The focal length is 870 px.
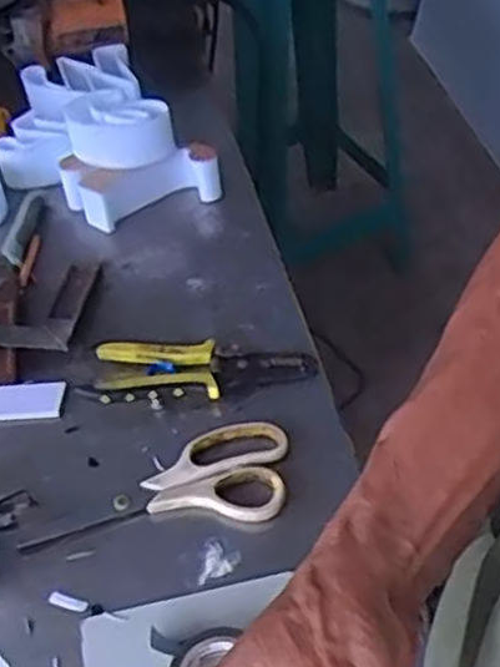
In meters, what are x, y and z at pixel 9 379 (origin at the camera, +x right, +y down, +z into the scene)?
(-0.183, 0.036, 0.666)

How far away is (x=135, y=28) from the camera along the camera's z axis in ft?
3.303

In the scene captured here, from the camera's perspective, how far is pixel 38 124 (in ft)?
2.788

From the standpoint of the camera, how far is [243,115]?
4.995 ft

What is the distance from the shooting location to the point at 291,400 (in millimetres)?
643

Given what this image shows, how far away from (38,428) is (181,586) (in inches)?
6.95

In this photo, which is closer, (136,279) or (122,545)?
(122,545)

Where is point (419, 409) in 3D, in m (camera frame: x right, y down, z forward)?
(0.071, 0.032, 0.363)

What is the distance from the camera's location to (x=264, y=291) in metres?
0.730

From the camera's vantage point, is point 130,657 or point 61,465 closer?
point 130,657

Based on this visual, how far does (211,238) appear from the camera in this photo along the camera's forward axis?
0.804 m

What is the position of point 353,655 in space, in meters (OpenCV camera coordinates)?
(0.036, 0.110, 0.289)

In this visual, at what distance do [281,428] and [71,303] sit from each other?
21.5 cm

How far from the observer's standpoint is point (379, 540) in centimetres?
32.8

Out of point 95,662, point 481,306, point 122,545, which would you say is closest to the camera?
point 481,306

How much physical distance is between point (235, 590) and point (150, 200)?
0.414 m

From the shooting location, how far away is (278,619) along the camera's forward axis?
0.300 m

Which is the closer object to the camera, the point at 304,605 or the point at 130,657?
the point at 304,605

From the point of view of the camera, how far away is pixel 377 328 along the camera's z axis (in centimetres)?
169.7

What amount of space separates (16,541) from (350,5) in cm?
169.5

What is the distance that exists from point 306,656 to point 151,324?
1.418 feet

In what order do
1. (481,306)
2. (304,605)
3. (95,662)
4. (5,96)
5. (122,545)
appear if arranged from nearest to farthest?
1. (304,605)
2. (481,306)
3. (95,662)
4. (122,545)
5. (5,96)

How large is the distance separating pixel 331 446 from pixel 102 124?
0.355 m
